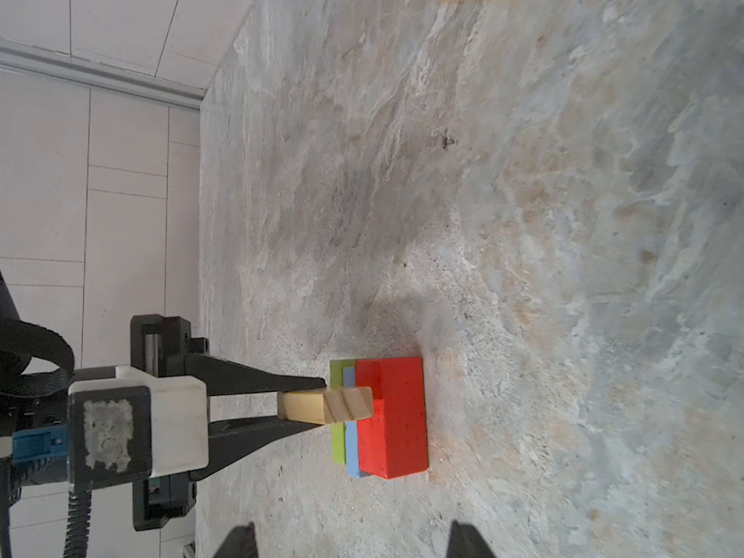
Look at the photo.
[request] How much does the wrist need to advance for the fingertips to be even with the plain tan plank seen at [329, 404]?
a. 75.2 centimetres b. 40.9 centimetres c. 22.3 centimetres d. 12.1 centimetres
[reply] d.
[request] For the plain tan plank seen at [329, 404], what's the left/right correction for the gripper?
[reply] left: 0.9 centimetres
